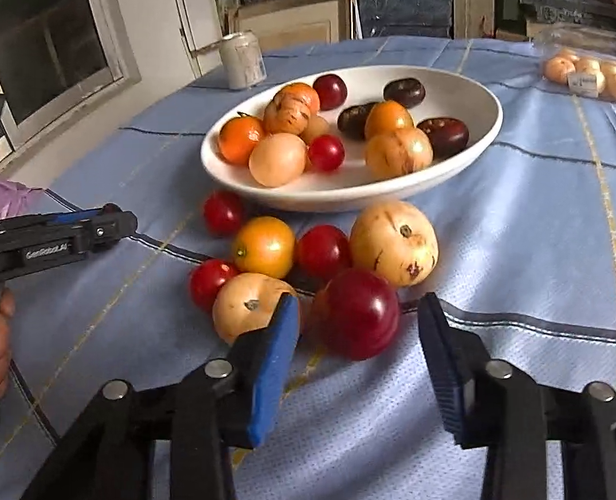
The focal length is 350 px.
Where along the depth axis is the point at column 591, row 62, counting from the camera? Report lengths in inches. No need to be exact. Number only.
12

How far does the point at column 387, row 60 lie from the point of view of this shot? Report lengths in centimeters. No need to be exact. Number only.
49

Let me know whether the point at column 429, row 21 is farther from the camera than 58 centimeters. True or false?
true

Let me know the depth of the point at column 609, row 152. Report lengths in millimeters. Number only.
213

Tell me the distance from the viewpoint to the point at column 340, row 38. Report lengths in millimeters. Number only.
1227

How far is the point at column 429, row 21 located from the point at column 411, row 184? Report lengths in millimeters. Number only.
1310

